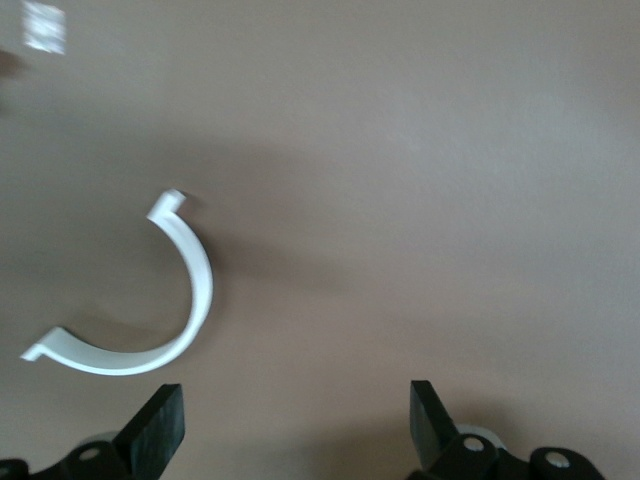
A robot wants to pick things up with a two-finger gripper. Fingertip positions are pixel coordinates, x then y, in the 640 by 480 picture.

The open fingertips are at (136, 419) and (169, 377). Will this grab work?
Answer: No

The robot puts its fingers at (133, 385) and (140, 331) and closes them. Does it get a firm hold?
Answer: Yes

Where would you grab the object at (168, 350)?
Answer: [[169, 326], [198, 349]]

